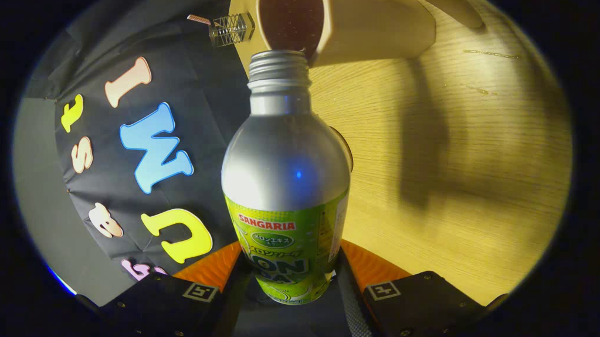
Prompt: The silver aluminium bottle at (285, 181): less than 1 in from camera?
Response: no

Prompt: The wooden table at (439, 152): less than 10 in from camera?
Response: yes

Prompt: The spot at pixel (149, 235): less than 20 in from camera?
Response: no

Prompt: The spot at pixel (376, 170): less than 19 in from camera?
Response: yes

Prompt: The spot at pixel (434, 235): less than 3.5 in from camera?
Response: no

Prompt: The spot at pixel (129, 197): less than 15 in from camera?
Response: no

